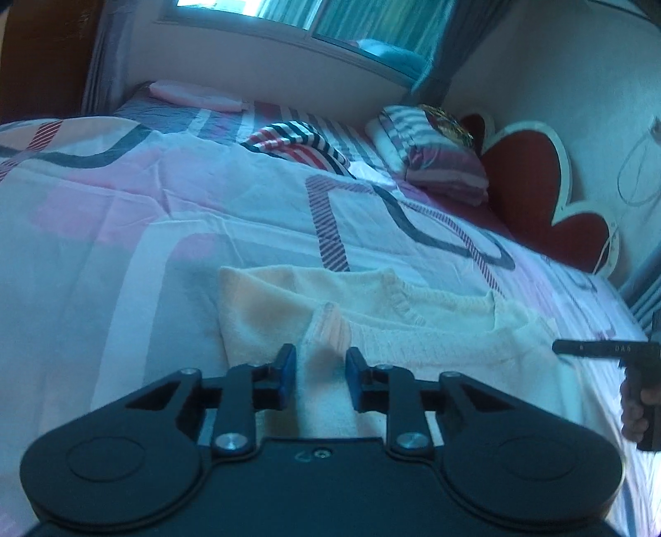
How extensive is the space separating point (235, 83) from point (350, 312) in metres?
1.74

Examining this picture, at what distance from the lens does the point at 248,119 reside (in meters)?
1.24

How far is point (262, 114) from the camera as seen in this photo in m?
1.35

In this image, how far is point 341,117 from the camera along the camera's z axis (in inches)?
68.15

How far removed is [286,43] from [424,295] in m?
1.74

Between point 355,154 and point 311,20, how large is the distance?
921 mm

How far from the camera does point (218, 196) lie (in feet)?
0.87

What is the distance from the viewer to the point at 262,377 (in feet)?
0.33

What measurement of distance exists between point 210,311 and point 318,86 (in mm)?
1808

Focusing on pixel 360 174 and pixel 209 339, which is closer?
pixel 209 339

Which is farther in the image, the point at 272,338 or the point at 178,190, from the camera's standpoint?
the point at 178,190

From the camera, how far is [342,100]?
5.418ft

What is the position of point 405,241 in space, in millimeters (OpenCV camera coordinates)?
(94, -44, 343)

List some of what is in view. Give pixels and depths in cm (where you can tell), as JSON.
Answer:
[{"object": "bed", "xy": [124, 231], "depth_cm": 18.8}, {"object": "folded sleeve", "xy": [326, 331]}, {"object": "cream sweater", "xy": [413, 331], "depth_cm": 22.1}]

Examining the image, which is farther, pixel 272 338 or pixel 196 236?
pixel 196 236

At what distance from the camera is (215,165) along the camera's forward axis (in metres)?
0.30

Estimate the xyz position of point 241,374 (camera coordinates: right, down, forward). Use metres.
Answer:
(-0.026, 0.030, 0.093)

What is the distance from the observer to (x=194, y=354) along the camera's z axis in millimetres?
154
